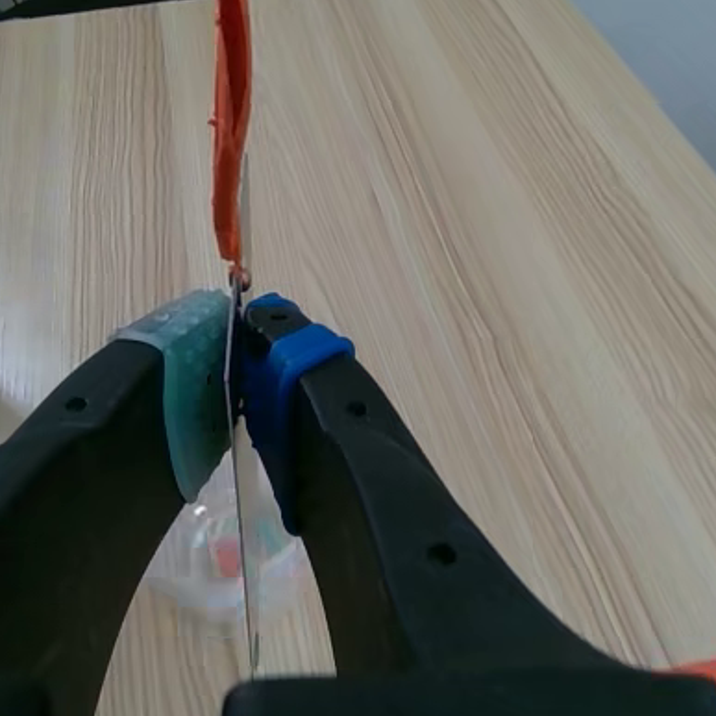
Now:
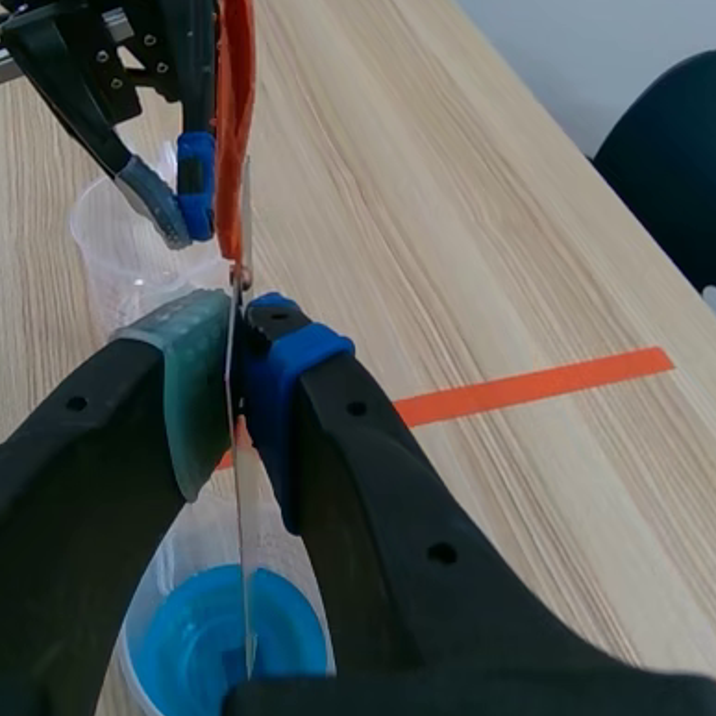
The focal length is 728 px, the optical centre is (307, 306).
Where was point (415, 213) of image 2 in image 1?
[566, 381]
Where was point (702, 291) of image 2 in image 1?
out of view
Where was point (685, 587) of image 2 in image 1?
out of view
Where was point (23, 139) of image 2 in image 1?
[89, 282]
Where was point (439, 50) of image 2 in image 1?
[598, 128]
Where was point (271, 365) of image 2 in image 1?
on the gripper
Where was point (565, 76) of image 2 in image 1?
out of view
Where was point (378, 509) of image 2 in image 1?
on the gripper
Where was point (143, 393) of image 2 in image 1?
on the gripper
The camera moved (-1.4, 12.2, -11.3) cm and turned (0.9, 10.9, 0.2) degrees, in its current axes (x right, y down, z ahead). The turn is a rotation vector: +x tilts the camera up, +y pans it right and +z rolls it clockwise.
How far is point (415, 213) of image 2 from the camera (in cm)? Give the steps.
Match in image 1: (566, 381)
Lens distortion: small
Without the rotation = (566, 381) rotated by (-0.9, -10.9, -0.2) degrees = (419, 388)
Parallax in y = 388 − 213 = 175 px
Pixels from centre = 388 − 306 = 82 px
Depth = (focal length × move down − pixels from centre × move ahead) / parallax = (728 × 12.2 − 82 × (-11.3)) / 175 = (8881.6 − (-926.6)) / 175 = 9808.2 / 175 = 56.0 cm
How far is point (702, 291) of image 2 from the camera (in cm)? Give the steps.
Match in image 1: out of view, so can't triangulate
Depth by eye ≈ 70.1 cm
